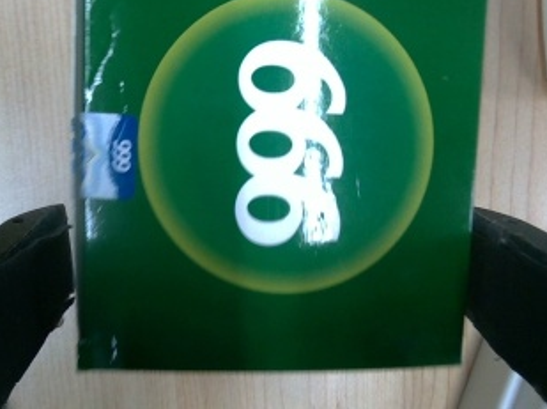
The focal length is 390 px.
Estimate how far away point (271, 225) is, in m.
0.070
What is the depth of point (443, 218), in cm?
7.3
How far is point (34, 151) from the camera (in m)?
0.139
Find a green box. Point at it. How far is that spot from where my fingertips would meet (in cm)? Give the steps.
Where the fingertips would meet: at (256, 218), depth ≈ 11.2 cm
Green box: at (280, 98), depth ≈ 6.9 cm
Ahead = object depth - fingertip depth = 6.9 - 11.2 = -4.3 cm
Right of the fingertips ≈ 0.1 cm
Down from the fingertips ≈ -2.4 cm
Distance = sqrt(ahead^2 + right^2 + down^2) = sqrt((-4.3)^2 + 0.1^2 + (-2.4)^2) = 4.9 cm
